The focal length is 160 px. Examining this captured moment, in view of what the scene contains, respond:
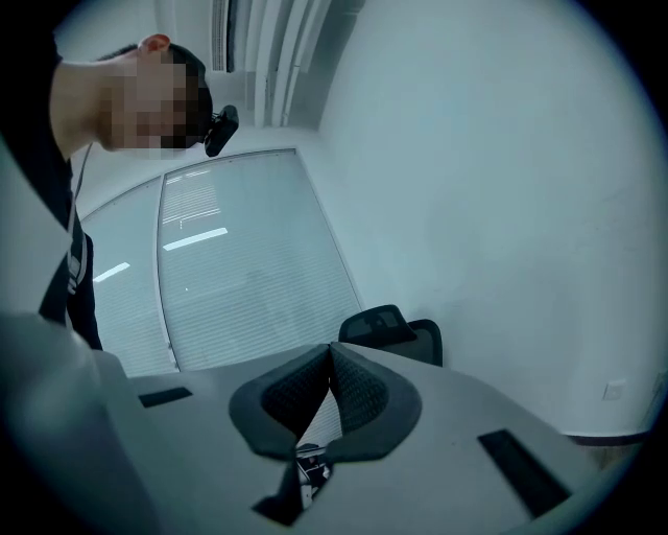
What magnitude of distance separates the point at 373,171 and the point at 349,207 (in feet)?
1.023

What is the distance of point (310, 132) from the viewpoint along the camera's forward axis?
4.286 ft

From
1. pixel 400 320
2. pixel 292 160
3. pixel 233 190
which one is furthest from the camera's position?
pixel 292 160

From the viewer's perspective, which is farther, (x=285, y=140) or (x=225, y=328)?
(x=285, y=140)

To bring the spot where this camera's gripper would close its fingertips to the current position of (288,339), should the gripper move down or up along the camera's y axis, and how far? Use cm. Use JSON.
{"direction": "down", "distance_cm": 35.3}

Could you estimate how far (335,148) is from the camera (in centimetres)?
116.8

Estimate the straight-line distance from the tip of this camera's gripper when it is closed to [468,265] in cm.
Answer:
72.9

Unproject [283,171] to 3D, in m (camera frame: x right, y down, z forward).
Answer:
(-0.380, -0.702, 1.086)

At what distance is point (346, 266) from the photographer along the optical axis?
996 millimetres

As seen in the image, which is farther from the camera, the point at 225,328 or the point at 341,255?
the point at 341,255

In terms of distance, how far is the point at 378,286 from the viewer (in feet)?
3.243

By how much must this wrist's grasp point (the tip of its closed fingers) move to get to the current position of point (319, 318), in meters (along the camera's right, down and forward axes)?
(-0.067, 0.259, 0.757)

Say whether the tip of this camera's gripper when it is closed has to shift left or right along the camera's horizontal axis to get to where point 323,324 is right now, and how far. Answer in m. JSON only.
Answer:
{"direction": "left", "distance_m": 0.049}

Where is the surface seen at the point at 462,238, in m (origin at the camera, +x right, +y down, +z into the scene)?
(0.539, -0.101, 0.542)

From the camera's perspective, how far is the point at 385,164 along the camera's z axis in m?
0.796

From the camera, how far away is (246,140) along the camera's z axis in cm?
105.9

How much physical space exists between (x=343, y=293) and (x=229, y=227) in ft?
2.665

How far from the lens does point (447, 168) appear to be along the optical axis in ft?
1.660

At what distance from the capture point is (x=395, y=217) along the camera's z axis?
2.818 feet

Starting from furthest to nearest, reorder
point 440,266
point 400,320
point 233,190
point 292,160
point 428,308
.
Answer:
point 292,160 > point 233,190 > point 428,308 > point 440,266 > point 400,320

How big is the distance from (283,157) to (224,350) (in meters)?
1.419

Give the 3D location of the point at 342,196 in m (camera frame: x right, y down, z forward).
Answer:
(0.076, -0.504, 1.146)

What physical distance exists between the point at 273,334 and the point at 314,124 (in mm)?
1912

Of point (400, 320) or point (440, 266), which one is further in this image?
point (440, 266)

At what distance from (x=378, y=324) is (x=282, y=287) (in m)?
0.537

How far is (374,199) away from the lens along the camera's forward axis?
963 mm

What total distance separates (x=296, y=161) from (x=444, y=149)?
108.1cm
